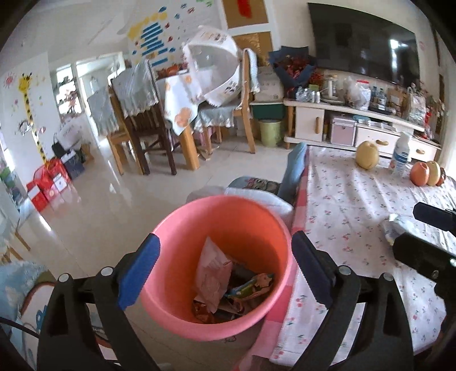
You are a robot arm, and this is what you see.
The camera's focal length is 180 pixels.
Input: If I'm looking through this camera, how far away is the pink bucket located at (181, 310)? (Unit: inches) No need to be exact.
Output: Approx. 9 in
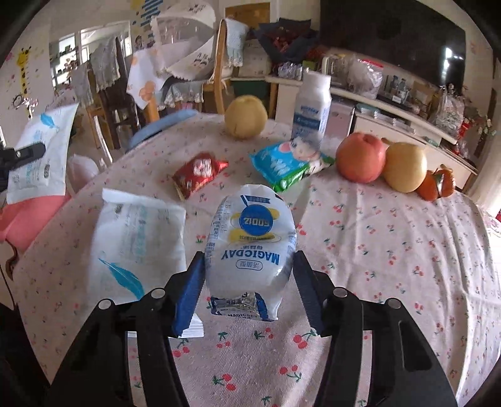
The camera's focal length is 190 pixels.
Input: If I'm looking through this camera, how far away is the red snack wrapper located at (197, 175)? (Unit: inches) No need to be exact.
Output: Approx. 9 in
